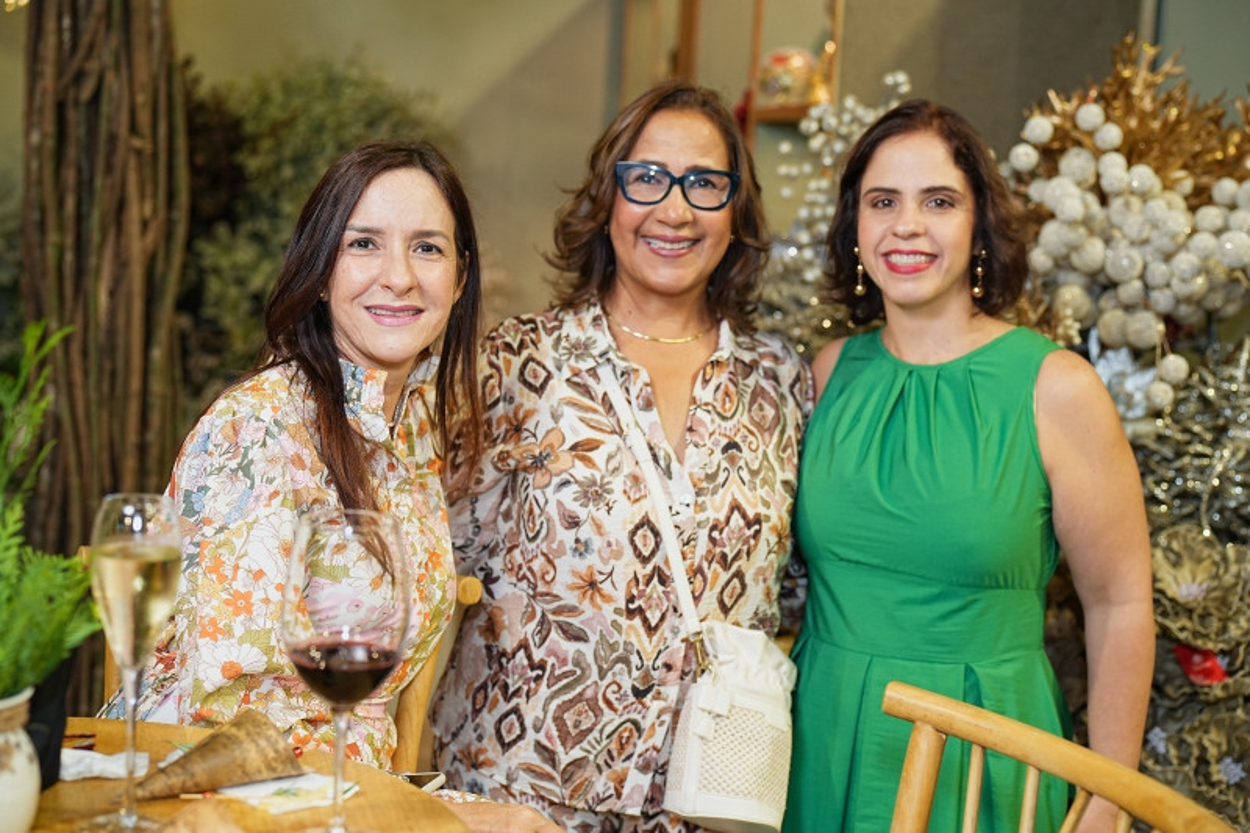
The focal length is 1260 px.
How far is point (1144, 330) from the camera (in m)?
2.416
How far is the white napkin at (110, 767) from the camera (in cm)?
124.9
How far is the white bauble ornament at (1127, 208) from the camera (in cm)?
242.8
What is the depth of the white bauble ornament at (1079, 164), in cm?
246.3
